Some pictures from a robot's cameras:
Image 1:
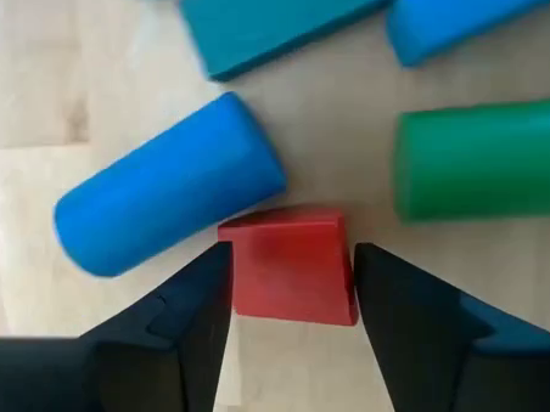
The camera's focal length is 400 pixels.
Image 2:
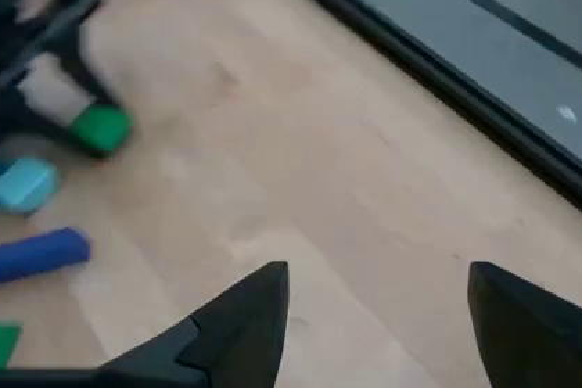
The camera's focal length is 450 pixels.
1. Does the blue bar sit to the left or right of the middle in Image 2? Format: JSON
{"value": "left"}
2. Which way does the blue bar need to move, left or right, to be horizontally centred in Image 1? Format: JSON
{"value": "left"}
